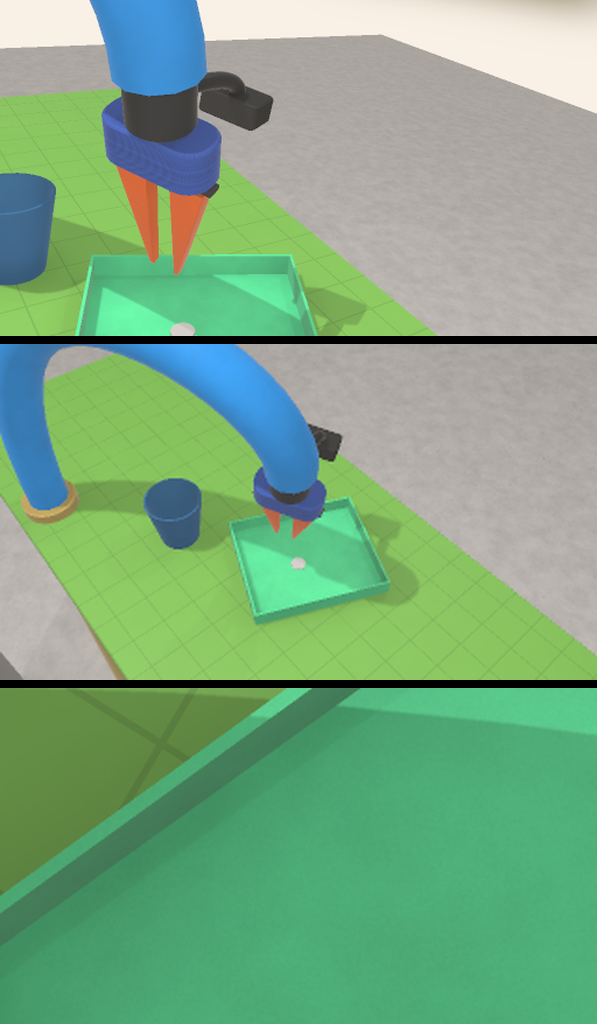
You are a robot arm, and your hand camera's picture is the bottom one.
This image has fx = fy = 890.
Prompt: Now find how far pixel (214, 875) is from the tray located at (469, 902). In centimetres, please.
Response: 5.8

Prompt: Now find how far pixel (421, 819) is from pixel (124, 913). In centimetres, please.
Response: 7.2

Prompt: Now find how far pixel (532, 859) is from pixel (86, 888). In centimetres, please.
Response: 10.2

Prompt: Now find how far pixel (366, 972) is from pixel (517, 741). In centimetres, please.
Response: 6.1

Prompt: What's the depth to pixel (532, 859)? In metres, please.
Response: 0.192

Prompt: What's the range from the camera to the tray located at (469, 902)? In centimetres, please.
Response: 19.5

